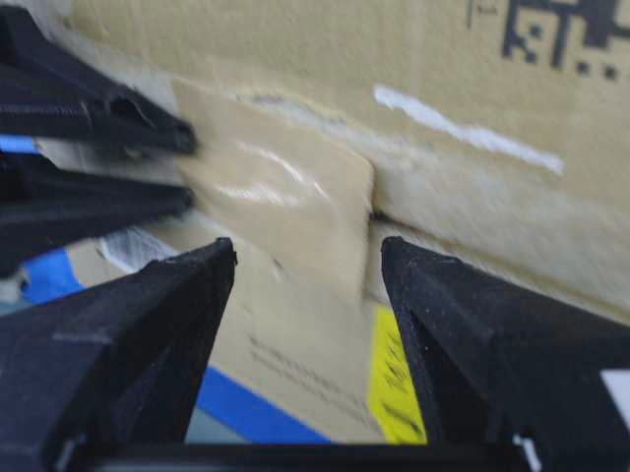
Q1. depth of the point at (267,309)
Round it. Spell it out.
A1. Nineteen centimetres.

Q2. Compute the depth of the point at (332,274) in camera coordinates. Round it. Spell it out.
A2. Seventeen centimetres.

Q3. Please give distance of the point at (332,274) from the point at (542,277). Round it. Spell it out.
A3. Six centimetres.

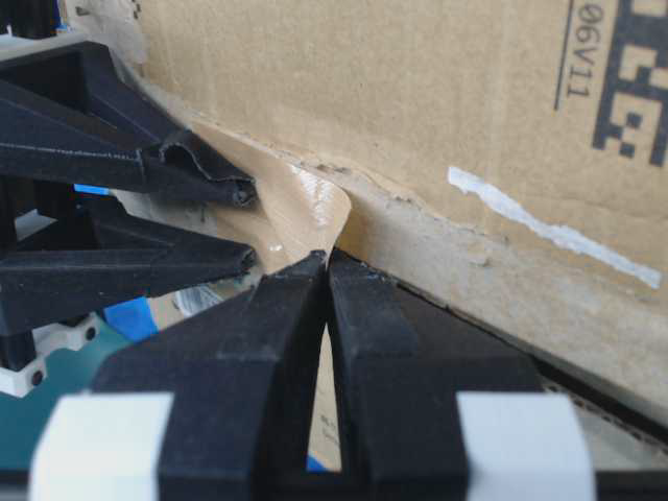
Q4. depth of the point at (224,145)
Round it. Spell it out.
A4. Sixteen centimetres.

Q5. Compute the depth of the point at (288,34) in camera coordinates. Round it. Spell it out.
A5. Thirteen centimetres.

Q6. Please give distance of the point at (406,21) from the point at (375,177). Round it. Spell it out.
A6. Three centimetres.

